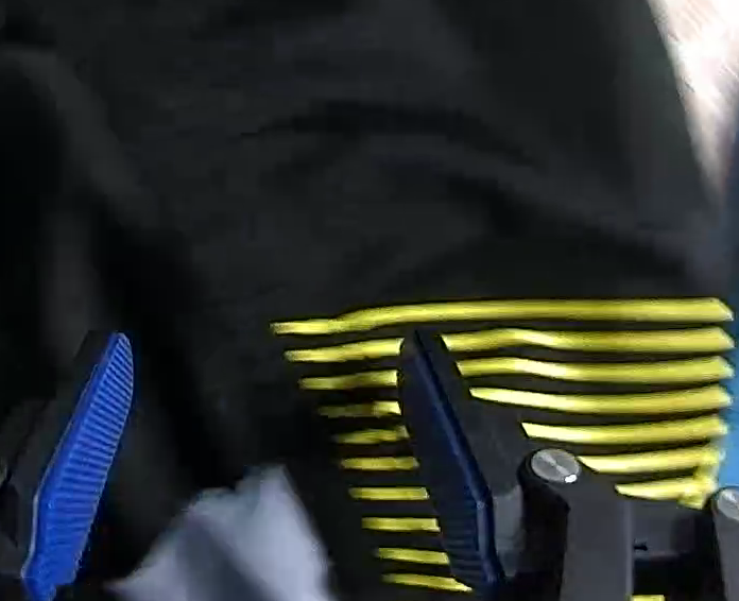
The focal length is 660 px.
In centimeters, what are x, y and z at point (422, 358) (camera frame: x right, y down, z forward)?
(0.9, 1.0, 11.2)

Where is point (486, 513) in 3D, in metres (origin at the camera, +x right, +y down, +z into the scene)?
(0.015, 0.027, 0.079)

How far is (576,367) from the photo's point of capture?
16.0 centimetres

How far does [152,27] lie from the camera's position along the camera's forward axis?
165 mm

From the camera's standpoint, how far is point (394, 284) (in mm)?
164

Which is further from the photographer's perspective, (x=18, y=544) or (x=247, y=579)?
(x=247, y=579)

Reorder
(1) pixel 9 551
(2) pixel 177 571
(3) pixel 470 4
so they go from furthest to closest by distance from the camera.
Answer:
(3) pixel 470 4, (2) pixel 177 571, (1) pixel 9 551

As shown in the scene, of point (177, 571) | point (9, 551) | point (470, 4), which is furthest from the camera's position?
point (470, 4)

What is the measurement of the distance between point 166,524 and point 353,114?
4.54 inches

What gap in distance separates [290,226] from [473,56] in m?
0.074

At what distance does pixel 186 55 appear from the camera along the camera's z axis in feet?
0.543

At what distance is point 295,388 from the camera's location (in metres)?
0.154

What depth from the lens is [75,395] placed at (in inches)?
3.69

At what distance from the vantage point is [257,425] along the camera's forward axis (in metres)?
0.151

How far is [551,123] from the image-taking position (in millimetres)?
176

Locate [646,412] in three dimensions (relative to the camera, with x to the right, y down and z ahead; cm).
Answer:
(7.1, 3.1, 15.7)

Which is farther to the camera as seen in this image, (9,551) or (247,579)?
(247,579)

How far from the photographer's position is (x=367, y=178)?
169 millimetres

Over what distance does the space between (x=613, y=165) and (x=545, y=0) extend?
0.055 metres

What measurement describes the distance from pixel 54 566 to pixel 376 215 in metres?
0.118

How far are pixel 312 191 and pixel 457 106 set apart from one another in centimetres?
4.7

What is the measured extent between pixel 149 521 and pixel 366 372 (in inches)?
2.48

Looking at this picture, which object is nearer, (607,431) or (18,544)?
(18,544)
